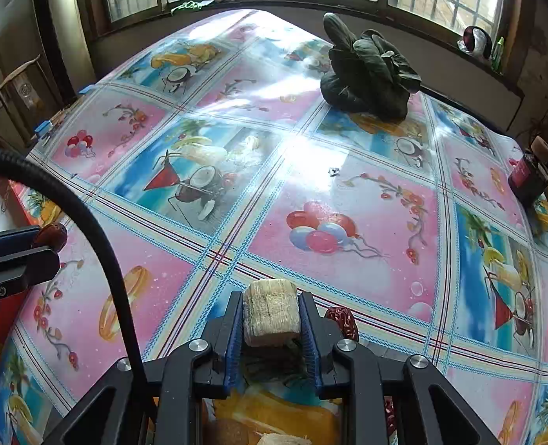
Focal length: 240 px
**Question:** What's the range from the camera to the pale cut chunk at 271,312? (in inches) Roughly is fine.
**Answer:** 4 in.

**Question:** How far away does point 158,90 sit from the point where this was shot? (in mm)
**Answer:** 251 mm.

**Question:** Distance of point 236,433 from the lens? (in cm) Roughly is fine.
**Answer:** 7 cm.

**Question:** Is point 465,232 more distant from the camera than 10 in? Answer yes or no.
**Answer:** No.

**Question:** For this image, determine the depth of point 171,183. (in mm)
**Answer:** 182 mm.

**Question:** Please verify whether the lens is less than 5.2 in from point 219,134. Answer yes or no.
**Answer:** No.

